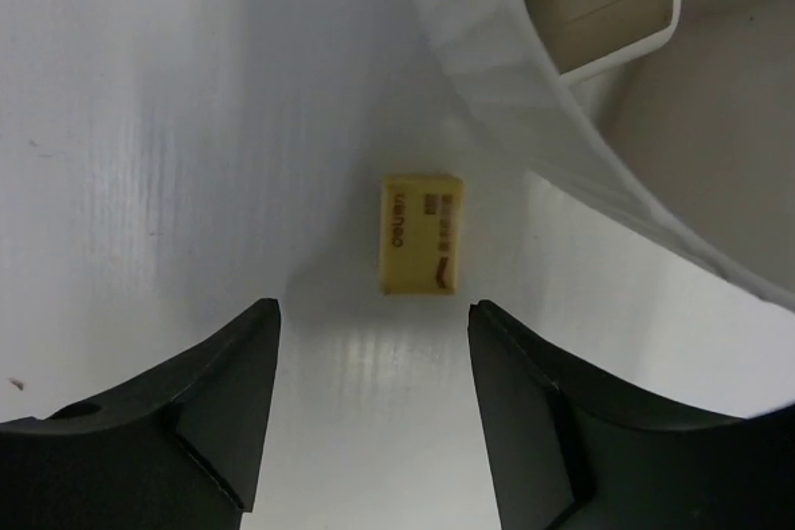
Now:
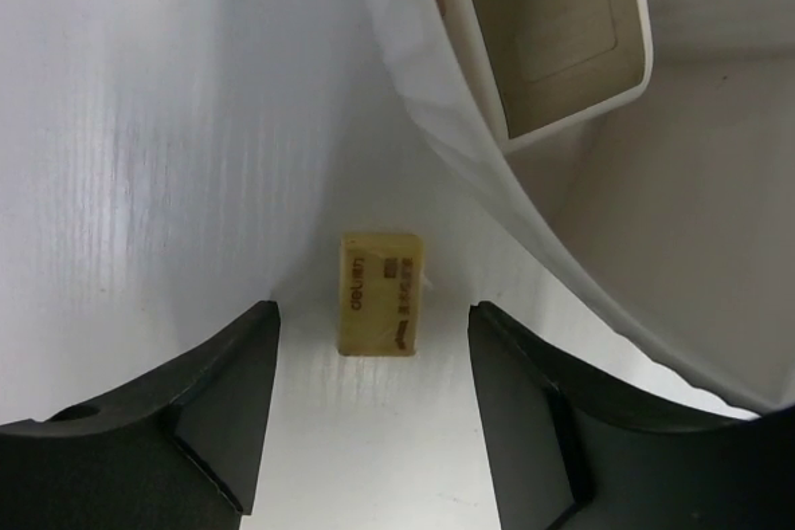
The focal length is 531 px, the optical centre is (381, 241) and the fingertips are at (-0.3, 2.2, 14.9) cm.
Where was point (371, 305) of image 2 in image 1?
[412, 242]
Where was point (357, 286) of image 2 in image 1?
[398, 222]
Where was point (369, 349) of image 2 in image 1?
[410, 287]
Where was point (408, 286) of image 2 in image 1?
[449, 223]
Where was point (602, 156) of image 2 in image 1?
[635, 99]
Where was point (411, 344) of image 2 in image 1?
[451, 282]
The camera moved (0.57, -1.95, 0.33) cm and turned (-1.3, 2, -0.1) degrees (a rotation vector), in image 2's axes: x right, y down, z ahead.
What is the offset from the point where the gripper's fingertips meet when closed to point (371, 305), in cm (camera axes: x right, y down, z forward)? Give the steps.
In image 1: (412, 242)
Lens distortion: small
With the camera's turn undone = (412, 242) rotated by (1.3, -2, 0.1) degrees = (393, 230)
Disparity in y = 230 - 305 = -75 px
Pixels from centre = 230 - 241 = -11 px
Depth = (focal length * move down - pixels from centre * move ahead) / disparity = (531 * (-1.95) - (-11) * 0.33) / (-75) = (-1035.45 - (-3.63)) / (-75) = -1031.82 / (-75) = 13.8 cm
Right of the camera = (x - centre x) * depth / focal length = (371 - 381) * 13.8 / 531 = -0.3 cm
Down from the camera = (y - centre y) * depth / focal length = (305 - 241) * 13.8 / 531 = 1.7 cm
Offset = (right, down, depth) - fingertips = (-0.3, 1.7, 13.8) - (-0.3, 2.2, 14.9) = (0.0, -0.5, -1.1) cm
Would closing now pinch that exact spot? maybe
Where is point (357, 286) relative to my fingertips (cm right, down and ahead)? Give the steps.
In image 1: (398, 222)
Lens distortion: small
With the camera's turn undone = (398, 222) rotated by (1.3, -2, 0.1) degrees = (380, 210)
Disparity in y = 210 - 286 = -76 px
Pixels from centre = 210 - 241 = -31 px
Depth = (focal length * move down - pixels from centre * move ahead) / disparity = (531 * (-1.95) - (-31) * 0.33) / (-76) = (-1035.45 - (-10.23)) / (-76) = -1025.22 / (-76) = 13.5 cm
Right of the camera = (x - centre x) * depth / focal length = (357 - 381) * 13.5 / 531 = -0.6 cm
Down from the camera = (y - centre y) * depth / focal length = (286 - 241) * 13.5 / 531 = 1.1 cm
Offset = (right, down, depth) - fingertips = (-0.6, 1.1, 13.5) - (-0.3, 2.2, 14.9) = (-0.3, -1.1, -1.4) cm
Would closing now pinch that exact spot? maybe
